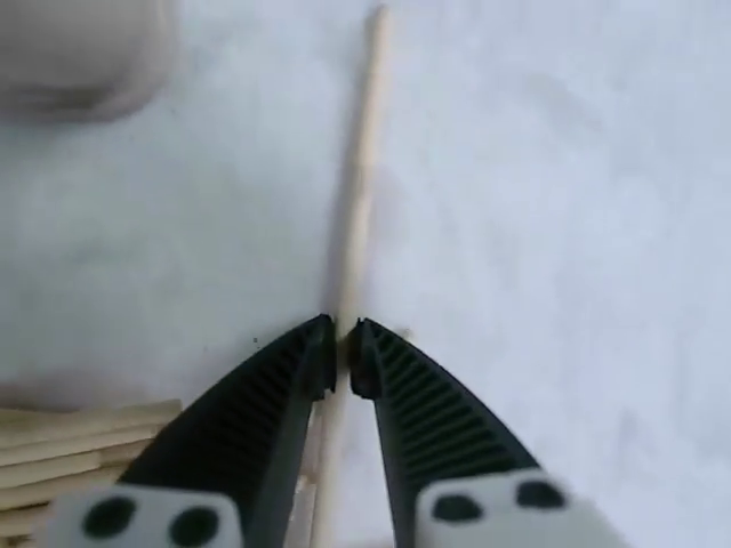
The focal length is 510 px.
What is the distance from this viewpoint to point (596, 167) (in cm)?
13.5

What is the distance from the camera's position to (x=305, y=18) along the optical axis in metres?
0.128

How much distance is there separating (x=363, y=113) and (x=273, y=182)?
1.15 inches

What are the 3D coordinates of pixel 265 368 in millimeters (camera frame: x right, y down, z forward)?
(-25, 21, 114)

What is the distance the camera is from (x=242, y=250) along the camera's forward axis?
0.136 metres

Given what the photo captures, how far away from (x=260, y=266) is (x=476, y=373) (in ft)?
0.221

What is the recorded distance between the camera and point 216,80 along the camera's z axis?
128 millimetres

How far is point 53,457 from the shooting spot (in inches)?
5.13

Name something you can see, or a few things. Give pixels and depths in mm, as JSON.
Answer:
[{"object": "lone round chopstick", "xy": [363, 171], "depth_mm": 134}]

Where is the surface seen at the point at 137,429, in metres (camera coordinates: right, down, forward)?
(-0.061, 0.040, 0.132)

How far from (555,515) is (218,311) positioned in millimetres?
96

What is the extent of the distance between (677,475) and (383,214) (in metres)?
0.115

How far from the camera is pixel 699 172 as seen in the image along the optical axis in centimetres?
13.9

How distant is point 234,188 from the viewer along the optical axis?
133mm

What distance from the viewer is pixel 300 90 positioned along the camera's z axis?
0.130 metres
